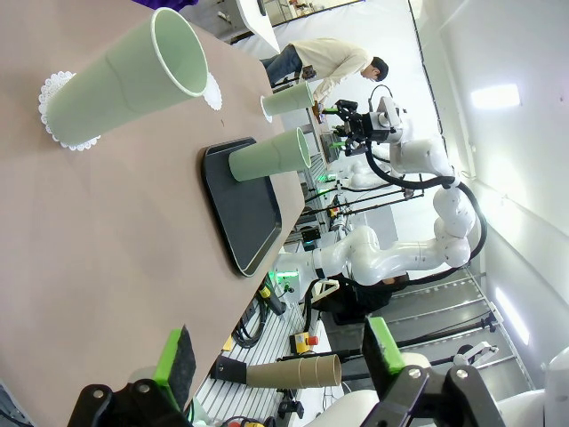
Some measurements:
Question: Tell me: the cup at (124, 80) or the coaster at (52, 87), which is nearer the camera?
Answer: The cup.

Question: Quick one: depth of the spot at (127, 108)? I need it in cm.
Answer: ~24.5 centimeters.

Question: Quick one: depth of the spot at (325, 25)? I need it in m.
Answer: ~3.146 meters.

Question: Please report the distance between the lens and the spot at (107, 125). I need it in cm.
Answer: ~26.7 centimeters.

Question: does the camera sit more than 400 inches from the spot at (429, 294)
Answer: No.

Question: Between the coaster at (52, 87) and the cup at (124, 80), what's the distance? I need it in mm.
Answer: ~132 millimeters.

